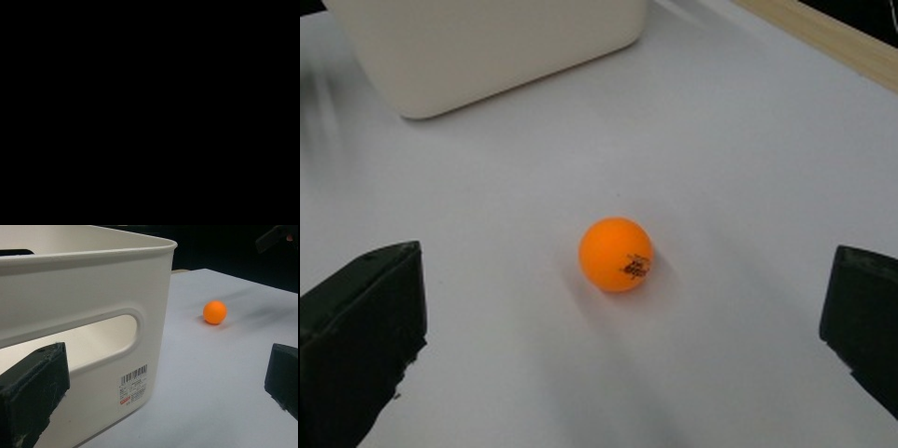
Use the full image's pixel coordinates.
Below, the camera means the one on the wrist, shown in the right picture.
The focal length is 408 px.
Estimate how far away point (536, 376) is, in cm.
20.7
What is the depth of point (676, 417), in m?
0.191
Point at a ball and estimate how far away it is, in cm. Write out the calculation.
Position in the image: (616, 254)
Edge pixels: (579, 254), (654, 254)
Apparent size = 654 − 579 = 75 px
True size ≈ 3.9 cm
Distance from the camera = focal length × true size / apparent size = 408 × 3.9 / 75 = 21.2 cm
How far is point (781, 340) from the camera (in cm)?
20.8
